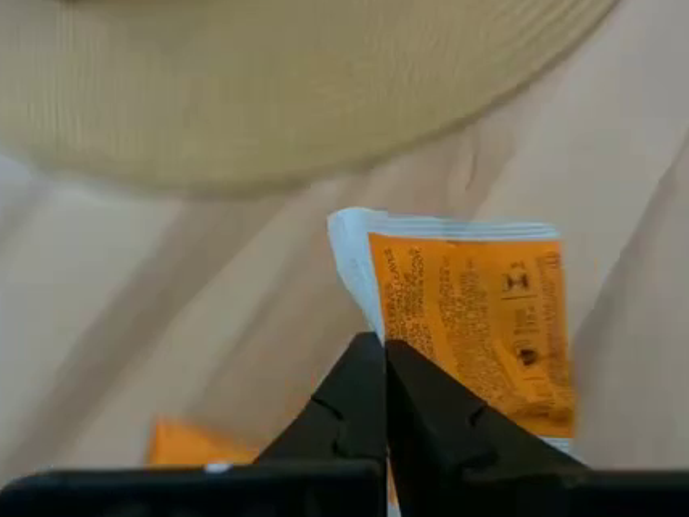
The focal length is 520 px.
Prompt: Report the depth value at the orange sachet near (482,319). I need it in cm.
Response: Roughly 12.4 cm.

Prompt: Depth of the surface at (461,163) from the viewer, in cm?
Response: Roughly 18.1 cm.

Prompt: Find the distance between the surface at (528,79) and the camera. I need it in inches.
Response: Roughly 7.4 in.

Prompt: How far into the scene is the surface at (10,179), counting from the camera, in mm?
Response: Roughly 200 mm.

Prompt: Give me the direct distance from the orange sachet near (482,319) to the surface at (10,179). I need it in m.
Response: Roughly 0.185 m.

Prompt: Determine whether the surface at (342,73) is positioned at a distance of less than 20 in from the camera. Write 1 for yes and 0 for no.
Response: 1

